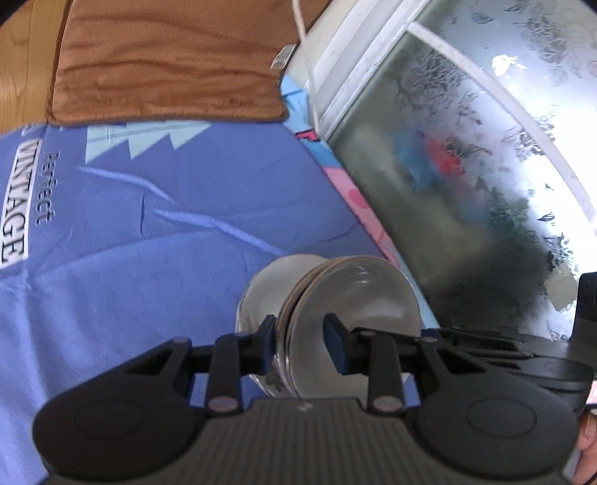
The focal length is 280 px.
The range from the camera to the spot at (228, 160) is 0.295m.
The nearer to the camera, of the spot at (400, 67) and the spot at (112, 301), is the spot at (112, 301).
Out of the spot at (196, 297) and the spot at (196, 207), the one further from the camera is the spot at (196, 207).
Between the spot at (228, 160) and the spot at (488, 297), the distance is 0.436m.
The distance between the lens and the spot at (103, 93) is 0.250m.
